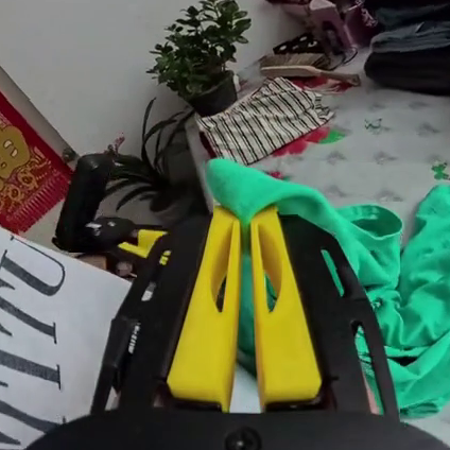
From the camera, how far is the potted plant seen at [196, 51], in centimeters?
95.6
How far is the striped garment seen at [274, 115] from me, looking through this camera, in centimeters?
82.9
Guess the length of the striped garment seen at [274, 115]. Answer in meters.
0.342
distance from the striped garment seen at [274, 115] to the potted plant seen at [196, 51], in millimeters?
395
